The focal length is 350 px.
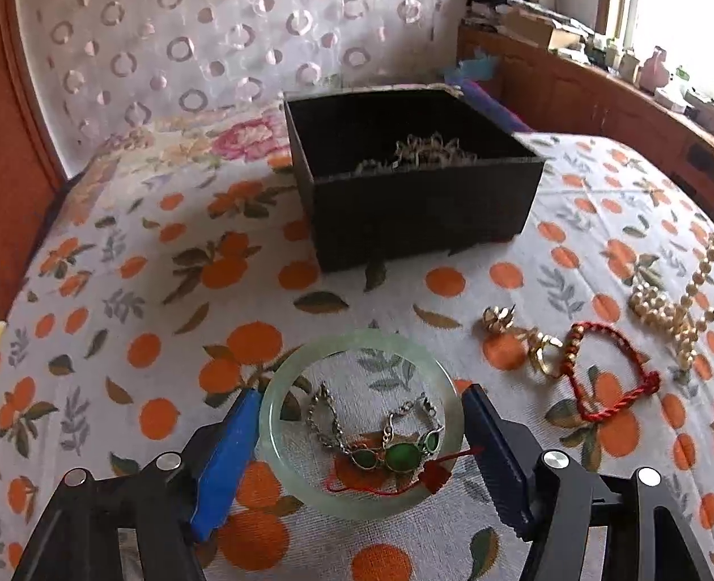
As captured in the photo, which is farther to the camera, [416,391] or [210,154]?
[210,154]

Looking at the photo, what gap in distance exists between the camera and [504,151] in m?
0.189

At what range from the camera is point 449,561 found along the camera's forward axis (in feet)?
0.309

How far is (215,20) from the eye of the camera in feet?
4.181

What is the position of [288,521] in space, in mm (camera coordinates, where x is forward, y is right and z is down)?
(107, -26, 85)

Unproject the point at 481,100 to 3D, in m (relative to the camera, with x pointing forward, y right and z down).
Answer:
(1.090, 0.453, -0.704)

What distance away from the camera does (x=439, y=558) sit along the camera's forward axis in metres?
0.096

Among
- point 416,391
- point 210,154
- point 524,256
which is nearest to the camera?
point 416,391

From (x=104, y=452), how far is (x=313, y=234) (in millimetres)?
154

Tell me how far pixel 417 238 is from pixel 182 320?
13.3 centimetres

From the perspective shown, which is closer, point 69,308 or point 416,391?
point 416,391

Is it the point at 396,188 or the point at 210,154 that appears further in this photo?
the point at 210,154

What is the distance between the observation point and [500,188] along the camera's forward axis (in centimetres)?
16.7

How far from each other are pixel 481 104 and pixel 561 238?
3.681 ft

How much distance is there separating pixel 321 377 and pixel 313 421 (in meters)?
0.020

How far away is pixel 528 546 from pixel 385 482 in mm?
64

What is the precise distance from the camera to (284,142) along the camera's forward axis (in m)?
0.887

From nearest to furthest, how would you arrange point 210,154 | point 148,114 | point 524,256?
1. point 524,256
2. point 210,154
3. point 148,114

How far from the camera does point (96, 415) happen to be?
0.130 m

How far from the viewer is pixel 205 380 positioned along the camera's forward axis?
0.478 ft

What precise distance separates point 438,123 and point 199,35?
181.8cm

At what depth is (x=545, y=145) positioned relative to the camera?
0.296 m

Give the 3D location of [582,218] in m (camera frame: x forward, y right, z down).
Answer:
(0.219, 0.169, -0.055)
